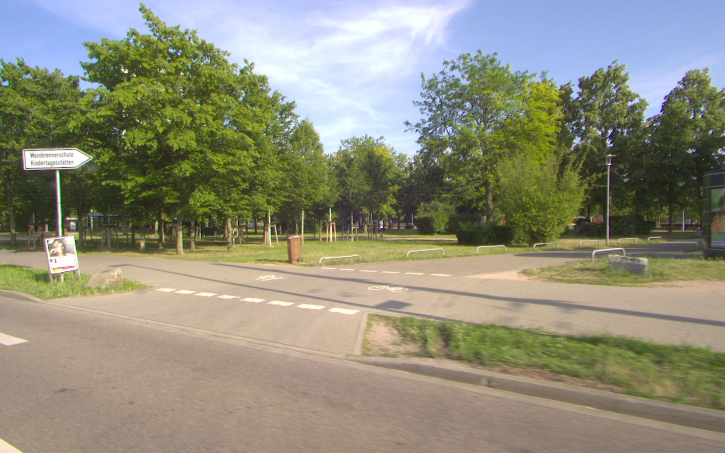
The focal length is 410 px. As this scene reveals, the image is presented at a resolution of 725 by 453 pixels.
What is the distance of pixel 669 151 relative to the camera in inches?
1240

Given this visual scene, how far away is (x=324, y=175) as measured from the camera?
25.4 metres

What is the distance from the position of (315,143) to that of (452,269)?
16.3m

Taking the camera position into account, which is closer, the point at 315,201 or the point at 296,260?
the point at 296,260

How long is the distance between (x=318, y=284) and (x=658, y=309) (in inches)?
254

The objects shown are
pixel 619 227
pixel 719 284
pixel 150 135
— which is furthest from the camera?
pixel 619 227

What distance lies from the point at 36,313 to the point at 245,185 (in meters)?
10.3

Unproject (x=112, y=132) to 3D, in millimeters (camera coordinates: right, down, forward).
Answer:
(-10573, -3806, 17159)

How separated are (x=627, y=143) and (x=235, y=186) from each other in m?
30.4

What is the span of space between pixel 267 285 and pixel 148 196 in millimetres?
11375

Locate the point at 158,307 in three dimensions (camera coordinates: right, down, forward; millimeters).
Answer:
(-3892, 1493, 7763)

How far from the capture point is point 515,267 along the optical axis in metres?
12.2

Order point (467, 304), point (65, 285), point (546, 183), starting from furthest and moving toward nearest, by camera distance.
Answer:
point (546, 183) > point (65, 285) > point (467, 304)

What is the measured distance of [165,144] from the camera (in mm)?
16375

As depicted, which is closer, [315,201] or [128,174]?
[128,174]

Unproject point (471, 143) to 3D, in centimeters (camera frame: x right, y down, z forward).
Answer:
(690, -511, 2658)

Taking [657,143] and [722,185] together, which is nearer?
[722,185]

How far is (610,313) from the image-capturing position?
6.53 meters

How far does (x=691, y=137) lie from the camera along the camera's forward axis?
32.5m

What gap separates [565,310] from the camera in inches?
267

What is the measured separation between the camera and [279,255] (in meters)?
17.3

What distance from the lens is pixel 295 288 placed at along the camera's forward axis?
921cm

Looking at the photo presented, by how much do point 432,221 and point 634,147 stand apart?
1742 centimetres
